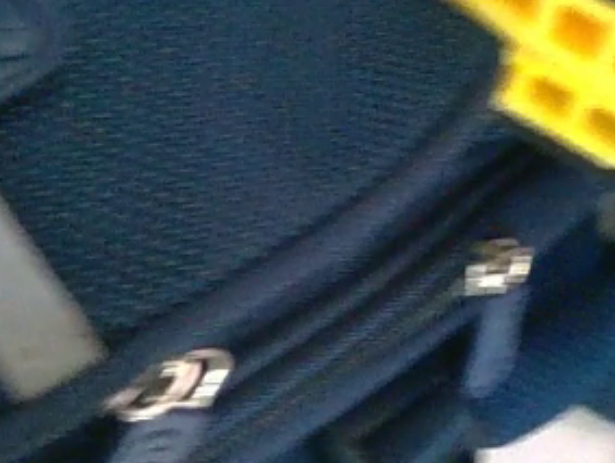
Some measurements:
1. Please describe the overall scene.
The photo is a blurry close-up of dark blue textured fabric, with seams running diagonally and metal hardware attached to fabric tabs. A bright yellow object enters from the upper right. Pale, plain shapes are partly visible at the left edge and in the lower right corner.
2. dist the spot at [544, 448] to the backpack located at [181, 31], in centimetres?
About 18.3 cm.
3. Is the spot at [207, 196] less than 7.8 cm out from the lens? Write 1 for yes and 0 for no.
0
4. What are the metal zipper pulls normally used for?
Opening and closing a zipper.
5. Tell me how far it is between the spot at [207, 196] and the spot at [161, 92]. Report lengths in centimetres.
About 1.5 cm.
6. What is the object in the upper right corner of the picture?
It is a bright yellow object with a row of squarish recesses or openings, though its exact identity is unclear.
